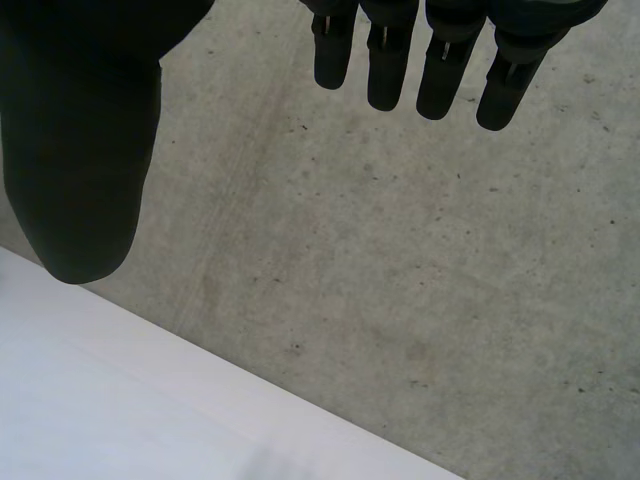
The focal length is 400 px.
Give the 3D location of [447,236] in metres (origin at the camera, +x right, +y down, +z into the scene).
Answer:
(0.211, -0.001, 0.635)

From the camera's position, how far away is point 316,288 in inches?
26.38

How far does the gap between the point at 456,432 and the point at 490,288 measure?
0.793 feet

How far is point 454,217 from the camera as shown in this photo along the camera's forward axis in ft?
2.077

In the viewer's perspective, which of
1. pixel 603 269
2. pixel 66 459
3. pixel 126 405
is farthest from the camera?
pixel 603 269

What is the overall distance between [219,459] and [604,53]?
78.0 centimetres

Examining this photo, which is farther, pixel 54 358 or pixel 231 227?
pixel 231 227

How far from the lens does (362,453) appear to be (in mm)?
579

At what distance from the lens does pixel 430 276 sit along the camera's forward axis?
64.0cm

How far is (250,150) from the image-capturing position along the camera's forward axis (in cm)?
68.5

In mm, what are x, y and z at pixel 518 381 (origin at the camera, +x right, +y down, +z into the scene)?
(321, 230, 621)

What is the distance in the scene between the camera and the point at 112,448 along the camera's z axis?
0.392m

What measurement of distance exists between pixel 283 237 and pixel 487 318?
35.8 centimetres

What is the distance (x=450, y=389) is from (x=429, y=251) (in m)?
0.227

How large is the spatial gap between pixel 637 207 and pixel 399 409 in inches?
19.06

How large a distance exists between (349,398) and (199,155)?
495 millimetres

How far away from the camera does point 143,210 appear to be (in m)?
0.718

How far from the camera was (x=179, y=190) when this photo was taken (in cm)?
70.6

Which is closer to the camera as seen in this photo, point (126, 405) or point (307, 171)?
point (126, 405)

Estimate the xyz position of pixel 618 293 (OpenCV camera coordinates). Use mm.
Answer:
(462, 87, 596)

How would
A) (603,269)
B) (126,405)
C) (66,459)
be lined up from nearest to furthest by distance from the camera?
(66,459) < (126,405) < (603,269)

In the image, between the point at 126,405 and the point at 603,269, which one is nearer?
the point at 126,405

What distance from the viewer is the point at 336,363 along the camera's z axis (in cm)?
66.6
